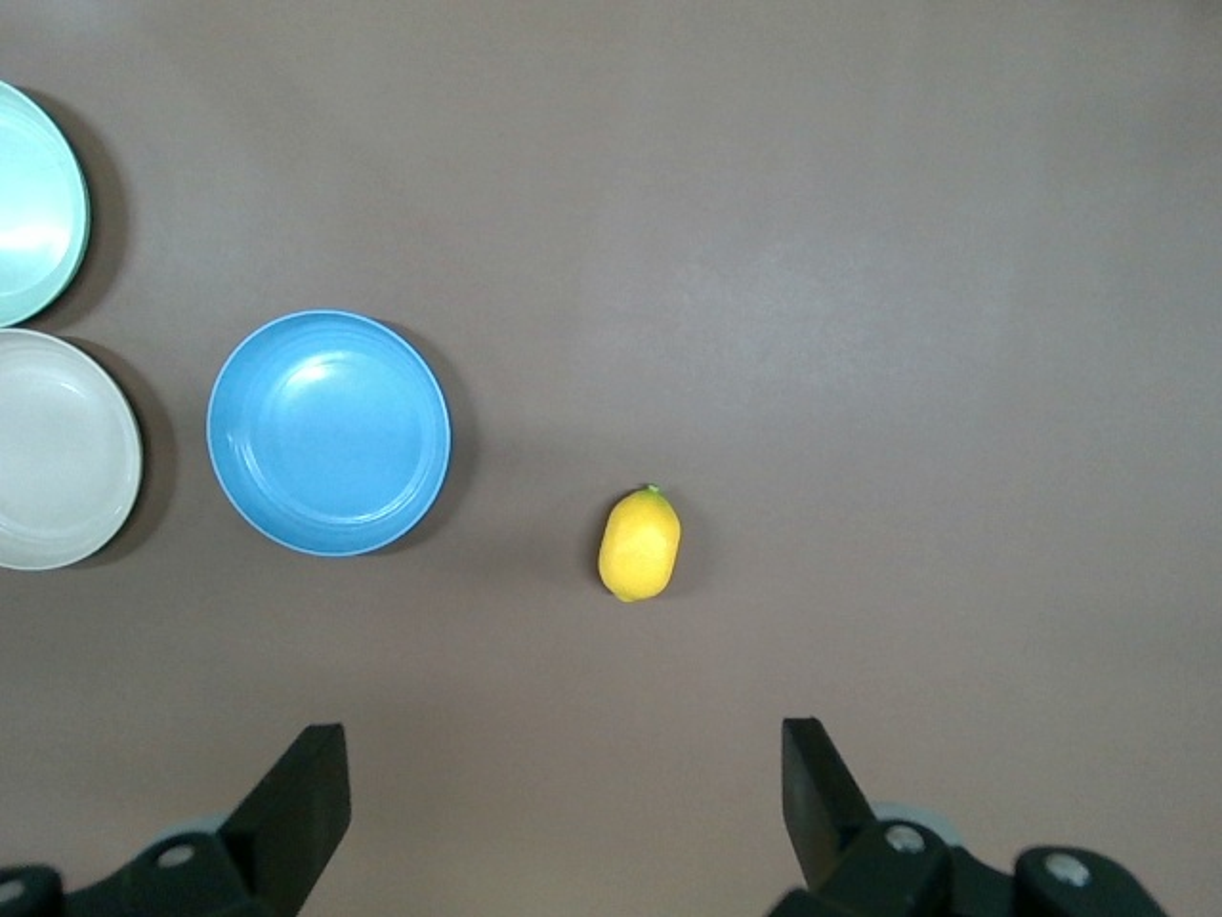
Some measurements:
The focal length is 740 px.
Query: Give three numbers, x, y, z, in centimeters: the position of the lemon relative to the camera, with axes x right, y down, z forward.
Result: (1.7, 6.9, 55.5)
